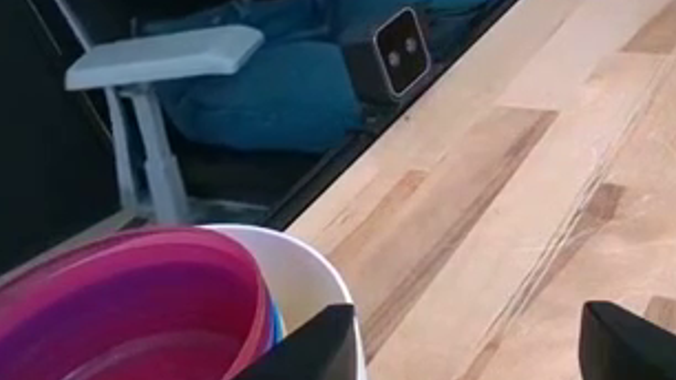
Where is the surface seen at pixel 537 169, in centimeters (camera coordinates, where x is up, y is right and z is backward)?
(1.0, 9.9, -35.0)

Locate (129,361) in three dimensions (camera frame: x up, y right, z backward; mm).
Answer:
(-63, -76, -273)

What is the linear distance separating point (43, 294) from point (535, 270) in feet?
0.615

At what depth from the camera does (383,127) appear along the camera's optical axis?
1.401 feet

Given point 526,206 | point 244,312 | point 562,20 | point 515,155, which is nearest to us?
point 244,312

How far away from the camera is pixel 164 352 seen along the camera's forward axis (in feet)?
0.894

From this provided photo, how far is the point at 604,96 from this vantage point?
38.6 cm

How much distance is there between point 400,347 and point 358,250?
0.069 m

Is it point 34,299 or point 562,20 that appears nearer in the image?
point 34,299

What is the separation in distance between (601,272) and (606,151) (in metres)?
0.088

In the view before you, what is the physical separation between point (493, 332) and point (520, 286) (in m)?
0.026

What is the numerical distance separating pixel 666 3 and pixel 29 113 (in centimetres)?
94.3

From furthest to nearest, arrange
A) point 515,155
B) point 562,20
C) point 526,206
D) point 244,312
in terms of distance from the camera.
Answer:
point 562,20 > point 515,155 > point 526,206 > point 244,312

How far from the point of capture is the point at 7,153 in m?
1.112

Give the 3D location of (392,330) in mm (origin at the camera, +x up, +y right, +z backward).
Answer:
(-57, 23, -291)

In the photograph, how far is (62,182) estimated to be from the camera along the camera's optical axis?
1171mm

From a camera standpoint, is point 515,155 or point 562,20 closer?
point 515,155

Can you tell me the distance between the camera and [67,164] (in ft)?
3.840

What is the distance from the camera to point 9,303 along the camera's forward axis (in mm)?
260

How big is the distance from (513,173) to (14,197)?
964 mm

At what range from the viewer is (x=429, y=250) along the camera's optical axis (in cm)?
32.4

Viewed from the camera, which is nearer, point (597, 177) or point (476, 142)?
point (597, 177)

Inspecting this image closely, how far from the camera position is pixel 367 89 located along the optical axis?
0.425 meters
